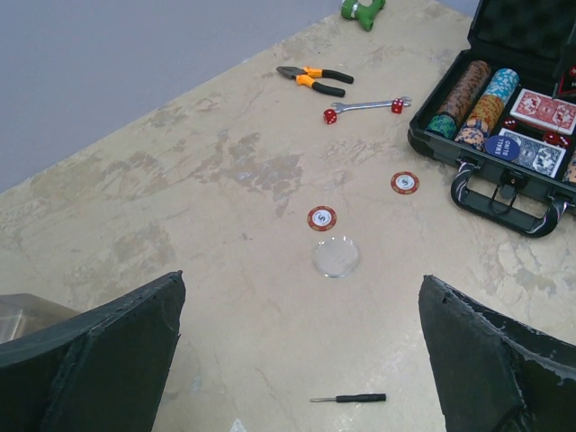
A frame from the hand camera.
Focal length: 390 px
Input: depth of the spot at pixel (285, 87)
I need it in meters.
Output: 0.696 meters.
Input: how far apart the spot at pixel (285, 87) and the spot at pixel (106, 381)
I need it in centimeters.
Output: 65.9 centimeters.
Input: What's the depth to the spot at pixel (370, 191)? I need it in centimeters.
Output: 54.7 centimeters.
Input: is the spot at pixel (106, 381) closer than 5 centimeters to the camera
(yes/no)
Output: No.
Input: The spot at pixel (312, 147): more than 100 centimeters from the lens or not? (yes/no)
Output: No.
